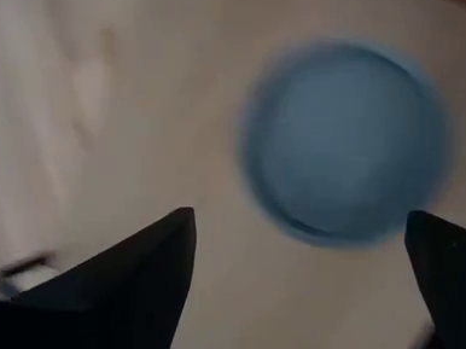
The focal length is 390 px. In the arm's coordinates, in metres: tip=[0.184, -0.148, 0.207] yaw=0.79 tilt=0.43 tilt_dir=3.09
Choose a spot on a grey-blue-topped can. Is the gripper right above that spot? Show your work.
Grey-blue-topped can: at (344, 141)
Where the gripper would land: (344, 199)
Gap right in the picture ≈ 0.001 m
Gap up in the picture ≈ 0.026 m
Picture right, in the arm's axes = (cos(yaw), sin(yaw)) = (cos(0.79), sin(0.79)) = (0.704, 0.710)
Picture up, in the arm's axes = (-sin(yaw), cos(yaw)) = (-0.710, 0.704)
Move = gap right × picture right + gap up × picture up = 0.001 × (0.704, 0.710) + 0.026 × (-0.710, 0.704) = (-0.018, 0.019) m
New position = tip + move = (0.184, -0.148) + (-0.018, 0.019) = (0.166, -0.129) m
Distance to move = √((-0.018)² + 0.019²) = 0.026 m
Lined up (within 0.02 m)? 0.026 ≥ 0.02, so no
